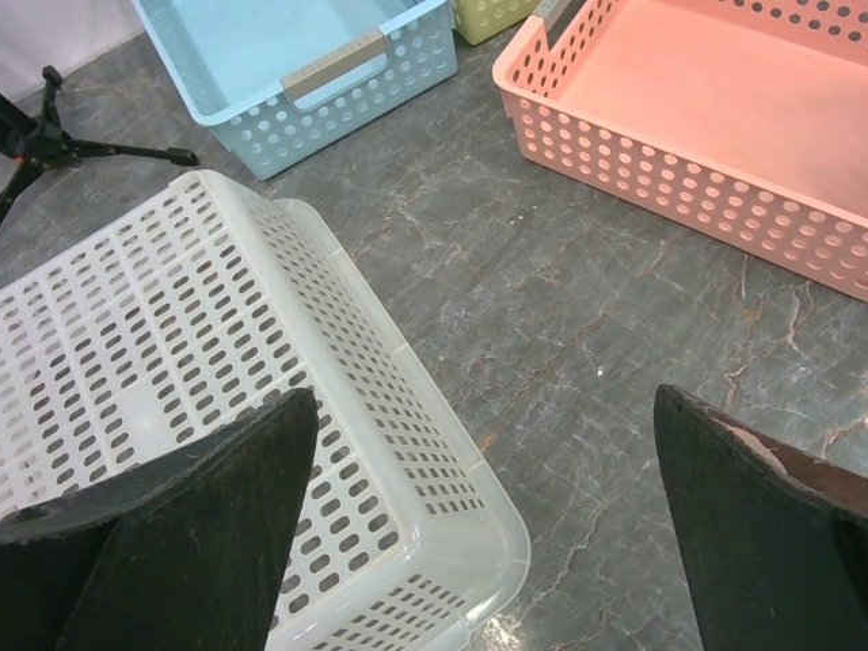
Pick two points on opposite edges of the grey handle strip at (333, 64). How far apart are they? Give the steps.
Actual size ~ 7.9 cm
Endpoints: (285, 91), (384, 38)
Apparent size = sqrt((384 - 285)**2 + (91 - 38)**2) = 112 px
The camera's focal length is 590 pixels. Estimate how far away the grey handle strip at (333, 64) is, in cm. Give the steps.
Distance from the camera = focal length * actual size / apparent size = 590 * 7.9 / 112 = 41.6 cm
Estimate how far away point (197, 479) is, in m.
0.089
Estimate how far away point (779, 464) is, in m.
0.093
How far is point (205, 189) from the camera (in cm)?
35.3
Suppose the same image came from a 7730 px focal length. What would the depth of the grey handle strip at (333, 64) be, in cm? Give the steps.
Distance from the camera = focal length * actual size / apparent size = 7730 * 7.9 / 112 = 545.2 cm
